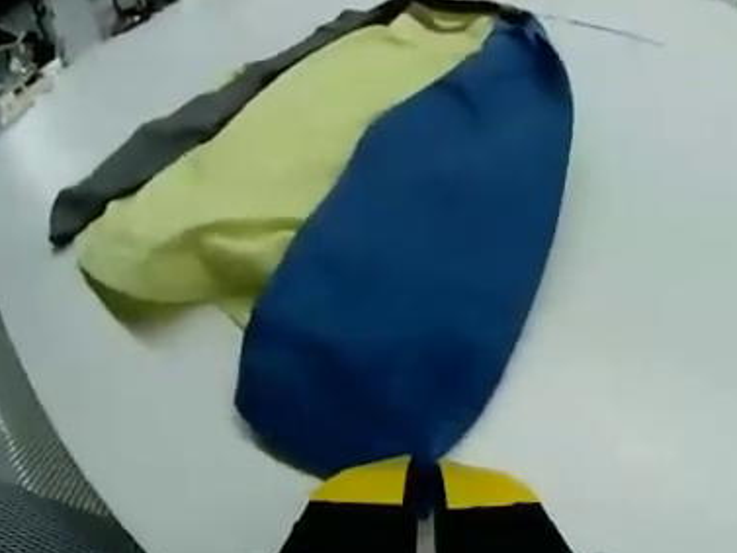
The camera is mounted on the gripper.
Operator: Order pixel [501, 444] and pixel [124, 325] by distance to the camera: which is closest?
[A] pixel [501, 444]
[B] pixel [124, 325]
Robot: [A]
Operator: Please tell me the depth of pixel [341, 460] as seen from the camera.
[A] 123 mm
[B] 188 mm
[C] 80 mm
[D] 288 mm
Robot: [A]
Operator: Is pixel [370, 36] in excess of 870 mm from the lens?
[A] Yes
[B] No
Robot: [B]
Operator: Compute the depth of pixel [139, 245] in camera coordinates.
[A] 299 mm
[B] 472 mm
[C] 189 mm
Robot: [C]
Operator: Is pixel [190, 456] at less than 300 mm from the camera?
[A] No
[B] Yes
Robot: [B]
Operator: Measure how far pixel [501, 444] and pixel [341, 460] are from each other.
[A] 89 mm
[B] 51 mm
Robot: [B]
Operator: Quick one: depth of pixel [343, 47]?
[A] 338 mm
[B] 569 mm
[C] 201 mm
[D] 959 mm
Robot: [A]
Operator: Determine the distance from pixel [124, 325] to pixel [190, 456].
[A] 42 mm
[B] 89 mm
[C] 185 mm
Robot: [B]
